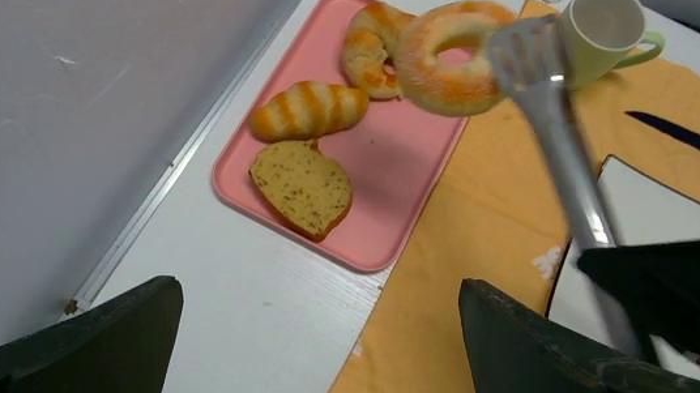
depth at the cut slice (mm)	539
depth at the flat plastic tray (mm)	573
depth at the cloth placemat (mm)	548
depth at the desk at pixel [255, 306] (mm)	530
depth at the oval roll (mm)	549
